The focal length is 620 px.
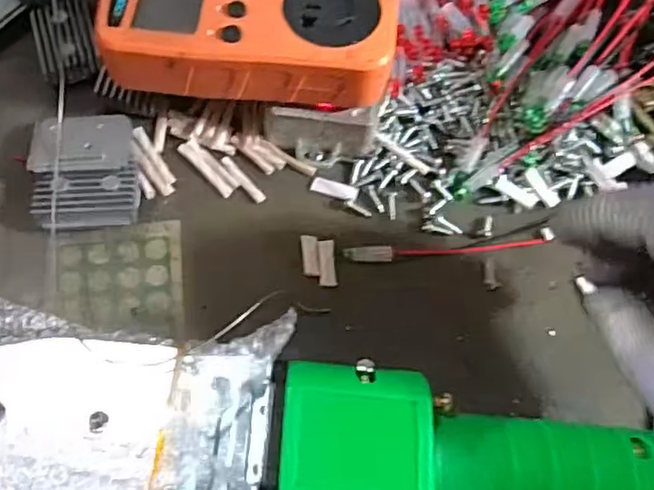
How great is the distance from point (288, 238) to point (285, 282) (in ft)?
0.071

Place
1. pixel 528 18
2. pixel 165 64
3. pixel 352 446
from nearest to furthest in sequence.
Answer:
pixel 352 446
pixel 165 64
pixel 528 18

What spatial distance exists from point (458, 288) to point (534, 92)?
0.105m

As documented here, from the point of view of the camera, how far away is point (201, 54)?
9.88 inches

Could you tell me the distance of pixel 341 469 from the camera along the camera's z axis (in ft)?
0.696

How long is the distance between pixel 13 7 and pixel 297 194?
0.183m

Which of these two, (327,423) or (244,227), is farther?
(244,227)

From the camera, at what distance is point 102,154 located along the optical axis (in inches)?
10.84

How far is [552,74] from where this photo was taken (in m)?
0.314

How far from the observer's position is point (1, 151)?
291 mm

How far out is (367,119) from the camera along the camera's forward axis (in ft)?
0.945

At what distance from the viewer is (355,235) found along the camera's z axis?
0.295 m

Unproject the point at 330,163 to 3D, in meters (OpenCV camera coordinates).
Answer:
(0.001, -0.040, 0.308)

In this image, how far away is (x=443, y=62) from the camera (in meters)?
0.323

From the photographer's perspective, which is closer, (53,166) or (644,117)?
(53,166)

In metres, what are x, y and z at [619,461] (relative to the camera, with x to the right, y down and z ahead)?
(0.098, 0.073, 0.228)

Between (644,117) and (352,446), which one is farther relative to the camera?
(644,117)

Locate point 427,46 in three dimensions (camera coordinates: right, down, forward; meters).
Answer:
(0.049, -0.099, 0.308)

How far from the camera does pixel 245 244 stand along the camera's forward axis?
0.289m

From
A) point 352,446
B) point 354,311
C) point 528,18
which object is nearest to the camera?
point 352,446

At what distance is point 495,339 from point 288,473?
0.124 m

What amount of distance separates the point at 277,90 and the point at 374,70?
4.2 cm

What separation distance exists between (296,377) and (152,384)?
0.190 ft
